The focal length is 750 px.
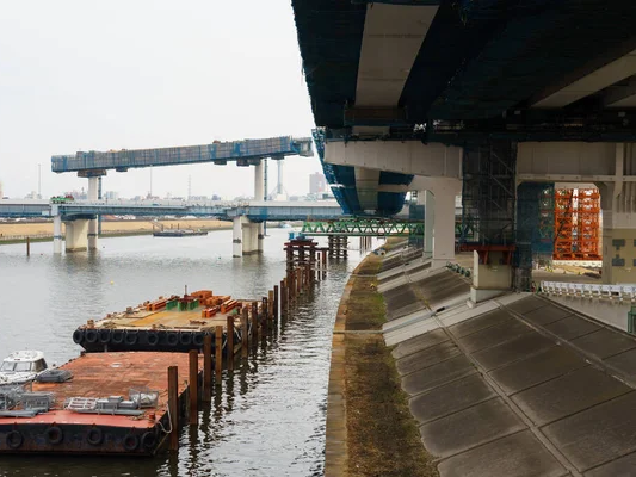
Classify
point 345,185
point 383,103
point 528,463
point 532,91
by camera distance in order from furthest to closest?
point 345,185 → point 383,103 → point 532,91 → point 528,463

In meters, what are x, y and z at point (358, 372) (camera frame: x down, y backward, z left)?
(5.50, -30.64, -1.66)

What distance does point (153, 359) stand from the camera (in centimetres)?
3618

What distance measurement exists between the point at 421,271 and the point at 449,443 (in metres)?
44.1

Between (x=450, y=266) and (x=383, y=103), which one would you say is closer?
(x=383, y=103)

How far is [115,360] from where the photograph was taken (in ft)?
117

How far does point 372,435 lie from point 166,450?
7982mm

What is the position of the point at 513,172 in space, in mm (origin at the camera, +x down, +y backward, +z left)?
(-3254, -36935, -9612)

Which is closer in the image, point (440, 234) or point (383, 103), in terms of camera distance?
point (383, 103)

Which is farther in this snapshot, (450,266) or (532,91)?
(450,266)

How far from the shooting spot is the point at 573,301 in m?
30.8

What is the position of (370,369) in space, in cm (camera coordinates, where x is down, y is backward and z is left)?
(548, -3141, -220)

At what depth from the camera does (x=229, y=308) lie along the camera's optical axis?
50695 millimetres

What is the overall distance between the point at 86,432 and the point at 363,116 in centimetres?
1674

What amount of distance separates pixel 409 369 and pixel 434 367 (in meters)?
1.35

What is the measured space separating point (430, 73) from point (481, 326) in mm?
12878

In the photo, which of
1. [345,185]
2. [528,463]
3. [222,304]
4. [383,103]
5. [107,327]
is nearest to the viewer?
[528,463]

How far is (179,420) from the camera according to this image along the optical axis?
2782 centimetres

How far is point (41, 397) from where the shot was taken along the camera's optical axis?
1034 inches

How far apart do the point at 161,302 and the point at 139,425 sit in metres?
28.7

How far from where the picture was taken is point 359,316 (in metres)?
47.1

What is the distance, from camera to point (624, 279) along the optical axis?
39.0 m

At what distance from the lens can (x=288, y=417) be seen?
1187 inches
